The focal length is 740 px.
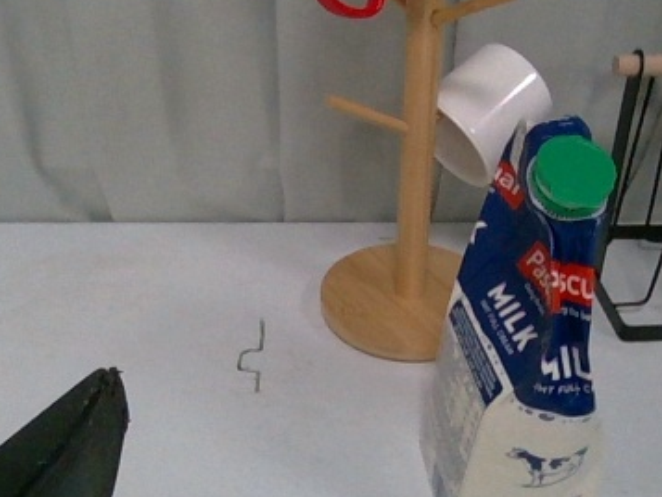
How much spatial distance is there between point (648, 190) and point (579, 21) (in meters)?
0.152

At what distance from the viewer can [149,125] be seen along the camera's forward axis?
552mm

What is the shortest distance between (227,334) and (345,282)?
92 mm

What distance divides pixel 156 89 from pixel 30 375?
21.3 centimetres

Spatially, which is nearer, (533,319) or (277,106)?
(533,319)

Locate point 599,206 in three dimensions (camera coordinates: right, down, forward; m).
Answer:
(0.097, -0.015, 0.265)

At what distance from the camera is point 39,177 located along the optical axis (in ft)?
1.939

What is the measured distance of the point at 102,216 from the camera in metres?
0.624

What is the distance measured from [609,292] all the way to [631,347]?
0.183 ft

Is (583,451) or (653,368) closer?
(583,451)

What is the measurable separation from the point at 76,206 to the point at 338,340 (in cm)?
26.3

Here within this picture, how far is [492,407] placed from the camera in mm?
315

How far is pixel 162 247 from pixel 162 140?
0.291ft

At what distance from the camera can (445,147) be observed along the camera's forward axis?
19.08 inches

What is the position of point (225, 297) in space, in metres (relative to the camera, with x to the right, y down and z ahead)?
(-0.077, 0.035, 0.542)

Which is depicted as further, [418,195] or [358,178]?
[358,178]

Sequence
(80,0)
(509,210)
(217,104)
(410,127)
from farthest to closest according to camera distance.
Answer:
1. (217,104)
2. (80,0)
3. (410,127)
4. (509,210)

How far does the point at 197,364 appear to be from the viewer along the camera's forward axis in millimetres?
482

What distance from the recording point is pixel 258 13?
0.504 m

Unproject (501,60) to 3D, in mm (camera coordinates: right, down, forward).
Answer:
(108, -119, 461)

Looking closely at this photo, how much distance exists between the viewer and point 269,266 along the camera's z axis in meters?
0.573

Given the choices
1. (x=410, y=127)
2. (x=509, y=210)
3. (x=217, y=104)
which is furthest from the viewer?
(x=217, y=104)

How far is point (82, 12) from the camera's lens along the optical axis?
1.611 feet
